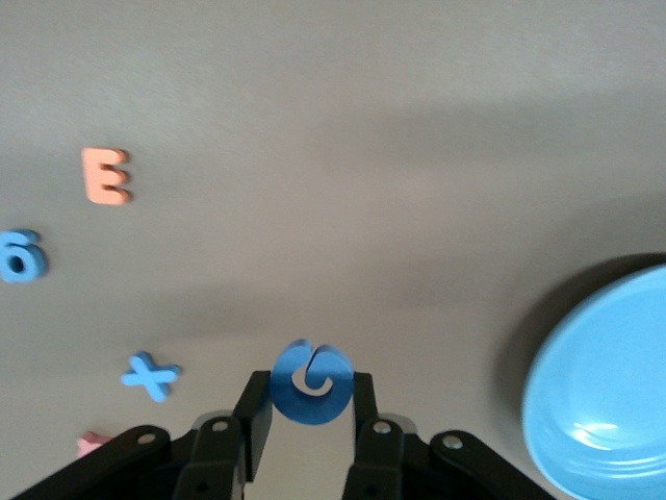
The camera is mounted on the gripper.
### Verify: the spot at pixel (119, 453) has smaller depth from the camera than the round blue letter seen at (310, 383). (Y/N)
Y.

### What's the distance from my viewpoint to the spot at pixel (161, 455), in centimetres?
Around 10.7cm.

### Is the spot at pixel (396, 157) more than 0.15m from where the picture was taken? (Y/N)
Y.

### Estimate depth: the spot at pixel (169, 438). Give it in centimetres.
Around 11.3cm.

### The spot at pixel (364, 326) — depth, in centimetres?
Around 27.3cm.

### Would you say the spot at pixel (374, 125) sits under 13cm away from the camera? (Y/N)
N.

